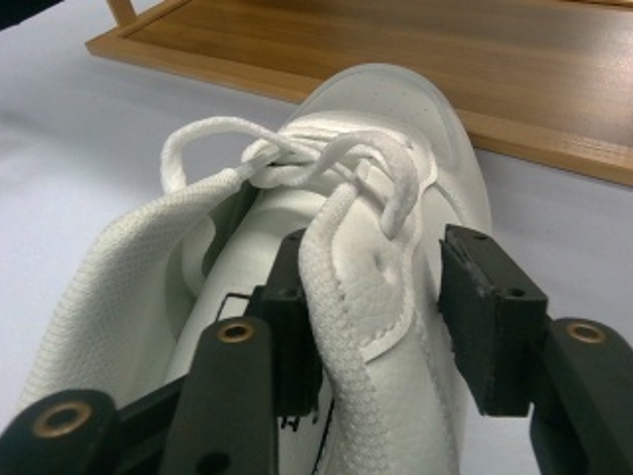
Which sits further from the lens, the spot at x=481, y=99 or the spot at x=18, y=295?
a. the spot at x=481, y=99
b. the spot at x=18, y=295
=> a.
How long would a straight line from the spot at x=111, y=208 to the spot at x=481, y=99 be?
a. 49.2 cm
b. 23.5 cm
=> b.
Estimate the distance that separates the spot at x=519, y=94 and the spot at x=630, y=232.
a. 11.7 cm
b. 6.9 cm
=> a.
